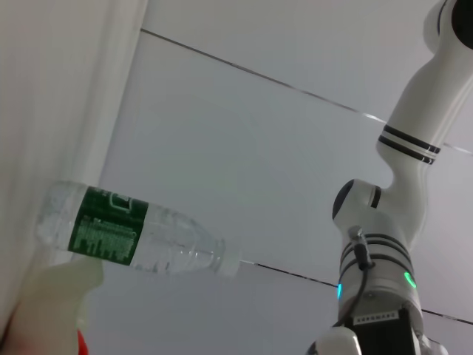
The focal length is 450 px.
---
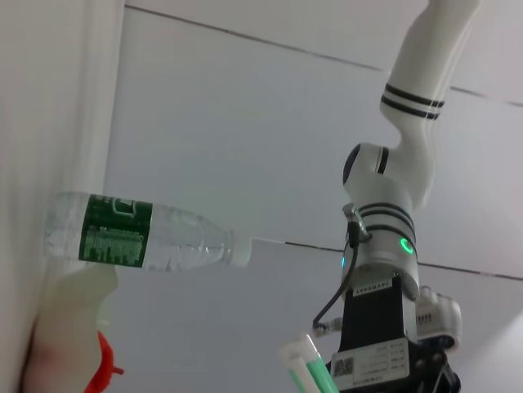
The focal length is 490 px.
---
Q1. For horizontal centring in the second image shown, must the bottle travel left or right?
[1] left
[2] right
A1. 2

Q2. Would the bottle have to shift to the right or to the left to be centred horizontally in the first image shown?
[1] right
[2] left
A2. 1

